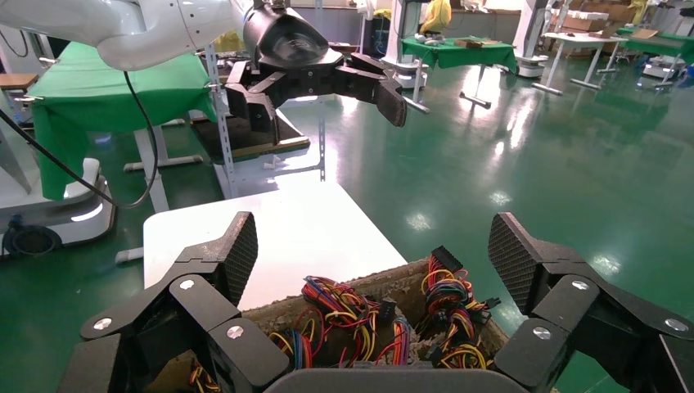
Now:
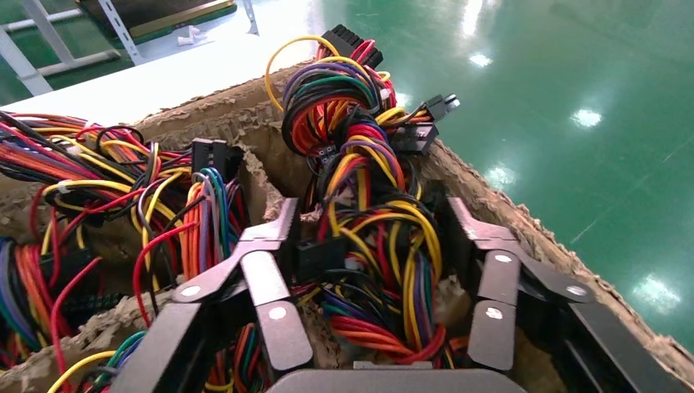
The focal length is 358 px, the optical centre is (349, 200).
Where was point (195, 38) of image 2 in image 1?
[276, 164]
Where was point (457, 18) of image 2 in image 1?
[480, 166]
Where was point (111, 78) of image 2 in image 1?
[236, 201]
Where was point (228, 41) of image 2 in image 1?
[319, 185]
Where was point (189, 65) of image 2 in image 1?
[291, 200]
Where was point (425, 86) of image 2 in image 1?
[452, 224]
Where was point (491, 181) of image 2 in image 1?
[508, 319]
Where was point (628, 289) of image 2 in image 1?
out of view
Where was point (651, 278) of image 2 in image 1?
out of view
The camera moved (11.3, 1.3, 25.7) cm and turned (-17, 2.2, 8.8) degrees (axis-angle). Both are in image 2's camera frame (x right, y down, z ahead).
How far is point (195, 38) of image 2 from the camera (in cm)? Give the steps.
Same point in image 1: (276, 164)
Lens distortion: small
Corrected for the turn = (276, 164) rotated by (17, -2.2, -8.8) degrees = (242, 64)
Disparity in x = 242 - 195 = 47 px
Pixels from centre = 242 - 349 = -107 px
Depth = (focal length * move right - pixels from centre * move ahead) / disparity = (358 * 11.3 - (-107) * 25.7) / 47 = (4045.4 - (-2749.9)) / 47 = 6795.3 / 47 = 144.6 cm
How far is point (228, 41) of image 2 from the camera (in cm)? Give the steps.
Same point in image 1: (319, 185)
Lens distortion: small
Corrected for the turn = (319, 185) rotated by (17, -2.2, -8.8) degrees = (292, 80)
Disparity in x = 292 - 228 = 64 px
Pixels from centre = 292 - 349 = -57 px
Depth = (focal length * move right - pixels from centre * move ahead) / disparity = (358 * 11.3 - (-57) * 25.7) / 64 = (4045.4 - (-1464.9)) / 64 = 5510.3 / 64 = 86.1 cm
